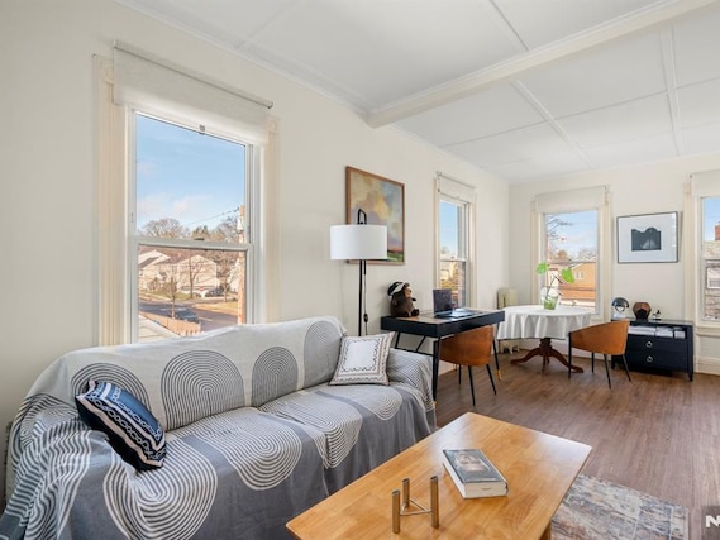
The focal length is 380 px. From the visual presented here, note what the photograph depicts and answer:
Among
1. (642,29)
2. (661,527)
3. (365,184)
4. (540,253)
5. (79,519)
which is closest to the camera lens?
(79,519)

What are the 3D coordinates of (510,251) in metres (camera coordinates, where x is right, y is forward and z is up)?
(2.41, 5.87, 0.30)

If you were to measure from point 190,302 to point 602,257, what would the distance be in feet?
16.7

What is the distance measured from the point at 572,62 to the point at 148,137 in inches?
110

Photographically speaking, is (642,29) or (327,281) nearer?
(642,29)

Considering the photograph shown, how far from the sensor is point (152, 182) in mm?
2283

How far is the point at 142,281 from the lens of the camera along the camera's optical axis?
2236 millimetres

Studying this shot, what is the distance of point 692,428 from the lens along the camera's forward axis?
2.76 meters

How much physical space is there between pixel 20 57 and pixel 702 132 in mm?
5385

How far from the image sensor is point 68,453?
49.9 inches

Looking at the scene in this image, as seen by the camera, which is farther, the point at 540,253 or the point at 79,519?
the point at 540,253

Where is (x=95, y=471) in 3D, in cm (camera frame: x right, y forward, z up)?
(-82, 120, -62)

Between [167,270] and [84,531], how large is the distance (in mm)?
1499

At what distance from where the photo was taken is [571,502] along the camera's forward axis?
189 centimetres

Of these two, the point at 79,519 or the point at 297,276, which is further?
the point at 297,276

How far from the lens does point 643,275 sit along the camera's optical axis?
469 centimetres

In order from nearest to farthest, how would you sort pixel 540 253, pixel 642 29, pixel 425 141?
pixel 642 29 → pixel 425 141 → pixel 540 253

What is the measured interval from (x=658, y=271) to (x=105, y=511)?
5.73 meters

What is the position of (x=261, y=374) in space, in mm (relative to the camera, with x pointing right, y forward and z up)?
(-570, 2213, -611)

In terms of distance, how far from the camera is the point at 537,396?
351 cm

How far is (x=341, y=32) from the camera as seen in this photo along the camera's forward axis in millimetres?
2310

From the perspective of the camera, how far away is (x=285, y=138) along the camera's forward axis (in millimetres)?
2853

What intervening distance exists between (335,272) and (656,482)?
98.7 inches
